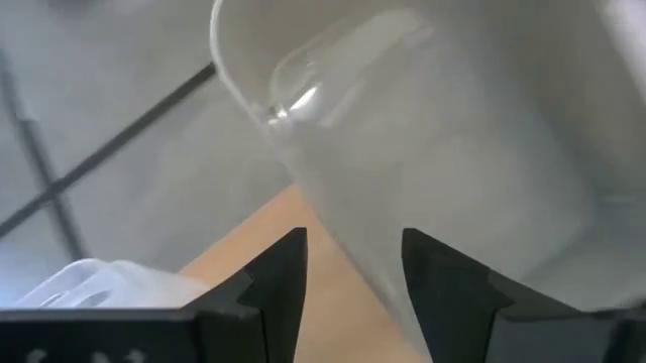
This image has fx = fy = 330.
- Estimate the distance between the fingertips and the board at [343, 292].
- approximately 14.6 cm
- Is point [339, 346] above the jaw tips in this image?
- no
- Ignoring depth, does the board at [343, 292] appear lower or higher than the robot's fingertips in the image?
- lower
